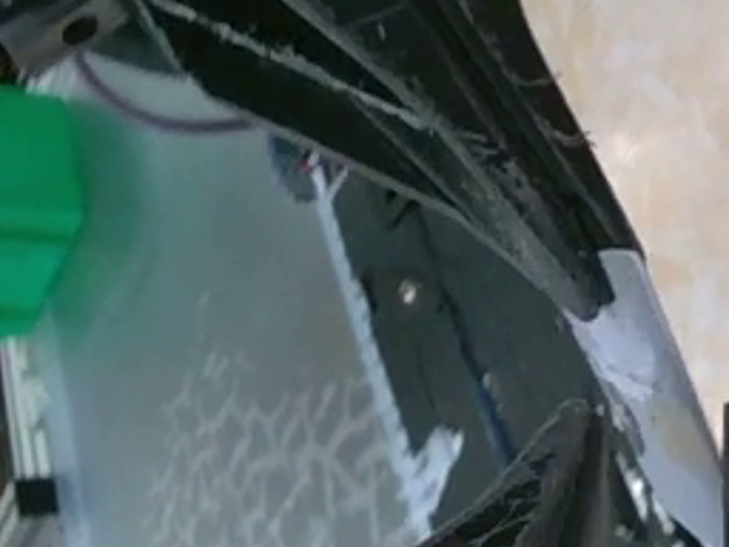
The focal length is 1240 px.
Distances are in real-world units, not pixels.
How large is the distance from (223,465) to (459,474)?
0.696 feet

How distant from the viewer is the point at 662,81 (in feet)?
1.254

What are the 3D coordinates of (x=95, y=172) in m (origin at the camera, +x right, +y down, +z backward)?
(-0.162, -0.065, -0.852)

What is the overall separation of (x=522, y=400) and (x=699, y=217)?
0.102 metres

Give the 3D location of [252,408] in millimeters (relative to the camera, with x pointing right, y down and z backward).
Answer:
(-49, 65, -626)

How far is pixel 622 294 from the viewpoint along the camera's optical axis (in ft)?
0.579

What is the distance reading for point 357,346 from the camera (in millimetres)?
536

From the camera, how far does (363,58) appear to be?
6.37 inches

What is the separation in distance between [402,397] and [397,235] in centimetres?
6.5

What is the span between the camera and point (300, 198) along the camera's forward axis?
0.595 m

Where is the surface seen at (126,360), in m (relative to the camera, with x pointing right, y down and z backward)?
(-0.131, 0.050, -0.781)

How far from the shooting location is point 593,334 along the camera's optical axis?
18.5 cm

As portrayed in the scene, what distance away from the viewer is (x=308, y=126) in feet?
0.663

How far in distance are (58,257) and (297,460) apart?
358 millimetres

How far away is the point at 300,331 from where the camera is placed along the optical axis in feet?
1.923

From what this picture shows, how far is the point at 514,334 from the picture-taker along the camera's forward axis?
439 millimetres
